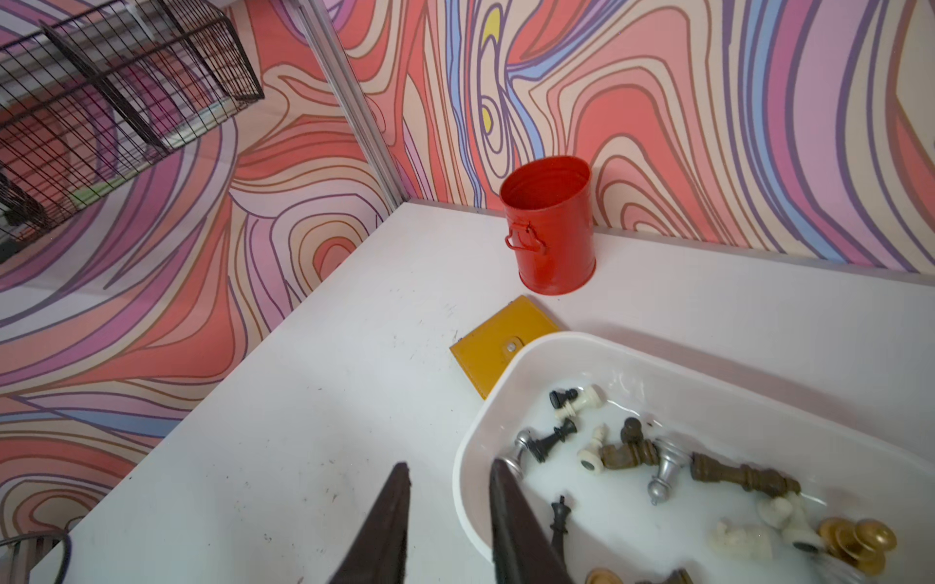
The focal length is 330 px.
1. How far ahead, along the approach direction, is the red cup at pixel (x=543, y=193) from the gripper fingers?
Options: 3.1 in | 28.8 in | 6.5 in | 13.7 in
13.7 in
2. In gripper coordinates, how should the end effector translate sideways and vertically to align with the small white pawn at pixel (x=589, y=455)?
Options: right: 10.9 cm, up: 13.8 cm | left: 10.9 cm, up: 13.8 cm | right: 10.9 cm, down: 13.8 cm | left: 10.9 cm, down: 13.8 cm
right: 10.9 cm, down: 13.8 cm
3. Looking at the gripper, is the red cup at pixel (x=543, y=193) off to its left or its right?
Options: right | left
right
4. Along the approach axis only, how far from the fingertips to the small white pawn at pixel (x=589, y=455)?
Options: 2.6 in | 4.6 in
4.6 in
